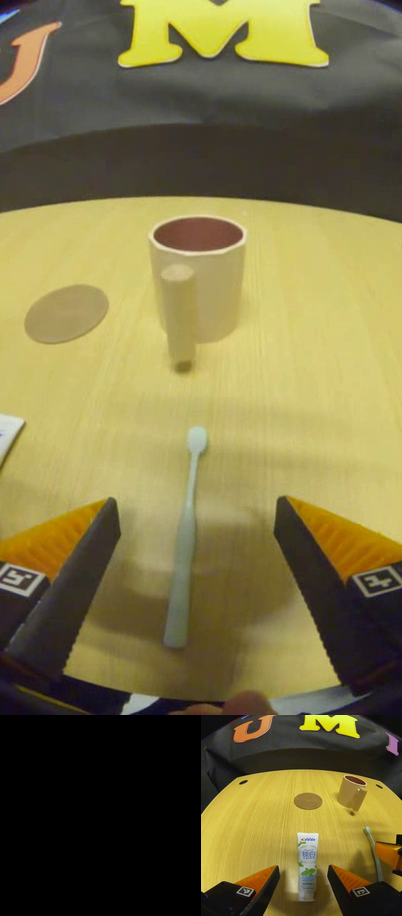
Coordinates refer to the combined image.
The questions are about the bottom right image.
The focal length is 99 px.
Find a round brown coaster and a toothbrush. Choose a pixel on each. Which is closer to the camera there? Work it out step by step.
Round brown coaster: pixel (307, 801), depth ≈ 30.2 cm
Toothbrush: pixel (378, 867), depth ≈ 17.2 cm
Comparison: 17.2 < 30.2
Closer to the camera: toothbrush
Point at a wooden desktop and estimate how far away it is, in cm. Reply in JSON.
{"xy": [247, 826], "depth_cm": 23.5}
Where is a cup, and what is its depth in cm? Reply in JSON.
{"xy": [352, 792], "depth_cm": 24.7}
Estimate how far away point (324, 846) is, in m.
0.211
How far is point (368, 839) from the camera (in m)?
0.224
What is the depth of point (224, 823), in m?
0.234
